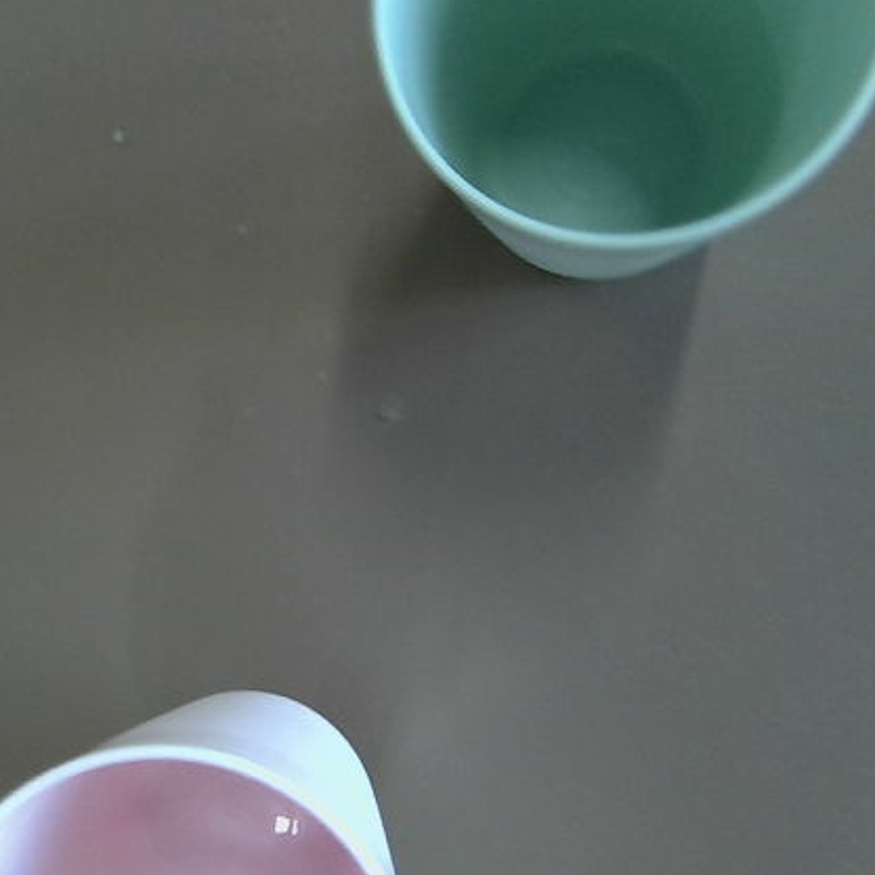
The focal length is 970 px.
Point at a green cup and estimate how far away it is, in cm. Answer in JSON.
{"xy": [620, 95], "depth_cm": 22.5}
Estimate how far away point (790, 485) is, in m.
0.214
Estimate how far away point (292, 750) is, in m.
0.203
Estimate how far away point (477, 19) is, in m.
0.199
